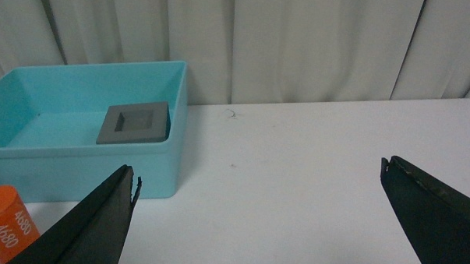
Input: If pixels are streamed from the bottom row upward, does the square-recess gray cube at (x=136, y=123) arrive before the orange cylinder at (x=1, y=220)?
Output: no
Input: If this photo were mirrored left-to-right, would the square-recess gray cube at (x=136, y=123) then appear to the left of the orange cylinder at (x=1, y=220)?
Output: yes
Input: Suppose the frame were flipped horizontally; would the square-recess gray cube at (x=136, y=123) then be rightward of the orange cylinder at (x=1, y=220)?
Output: no
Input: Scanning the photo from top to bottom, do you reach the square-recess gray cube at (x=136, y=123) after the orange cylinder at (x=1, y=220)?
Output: no
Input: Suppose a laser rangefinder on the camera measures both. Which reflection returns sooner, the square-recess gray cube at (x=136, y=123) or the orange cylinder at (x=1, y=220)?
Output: the orange cylinder
